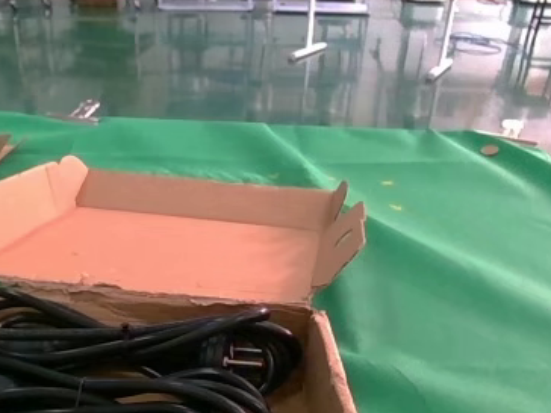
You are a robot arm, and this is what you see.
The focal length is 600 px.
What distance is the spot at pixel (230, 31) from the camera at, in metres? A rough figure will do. 4.21 m
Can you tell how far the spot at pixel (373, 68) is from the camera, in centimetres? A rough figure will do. 356 cm
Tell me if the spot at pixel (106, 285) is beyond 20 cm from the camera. Yes
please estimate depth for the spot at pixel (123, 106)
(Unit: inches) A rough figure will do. 118 in
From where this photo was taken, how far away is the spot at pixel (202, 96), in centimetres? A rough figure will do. 313 cm
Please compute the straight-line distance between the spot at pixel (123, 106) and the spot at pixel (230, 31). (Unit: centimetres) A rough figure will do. 148 cm
